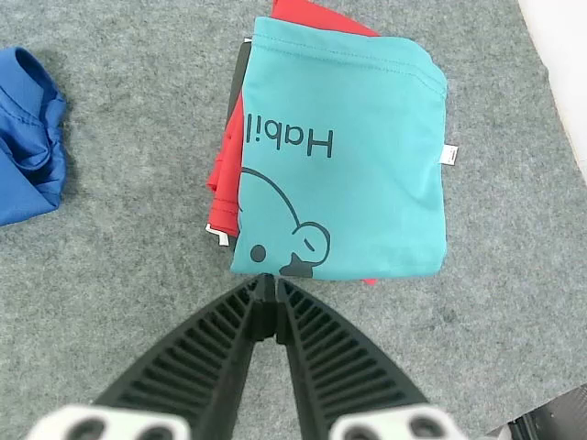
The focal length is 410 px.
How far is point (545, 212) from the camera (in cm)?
40.1
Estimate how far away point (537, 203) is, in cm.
40.0
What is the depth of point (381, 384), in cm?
8.7
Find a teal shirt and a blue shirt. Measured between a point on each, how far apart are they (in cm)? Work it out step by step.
Teal shirt: pixel (349, 174), depth ≈ 27.8 cm
Blue shirt: pixel (27, 156), depth ≈ 26.7 cm
Offset in the image plane ≈ 20.9 cm
Depth offset = 27.8 - 26.7 = 1.1 cm
Total distance = √(offset in the image plane² + depth offset²) = √(20.9² + 1.1²) = 20.9 cm
